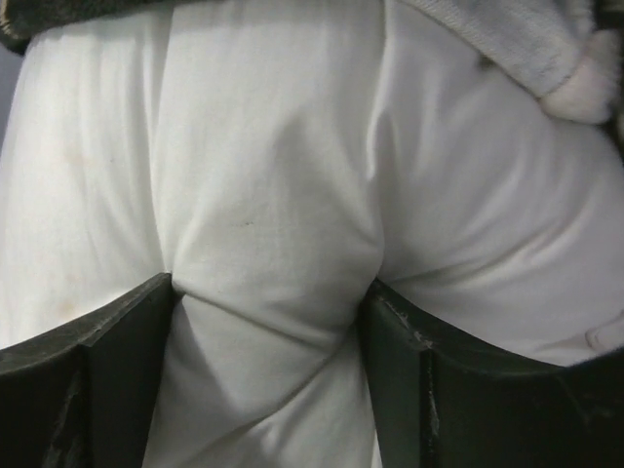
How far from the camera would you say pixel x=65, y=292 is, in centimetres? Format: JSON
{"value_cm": 13.4}
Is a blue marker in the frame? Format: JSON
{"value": false}
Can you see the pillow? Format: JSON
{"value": true}
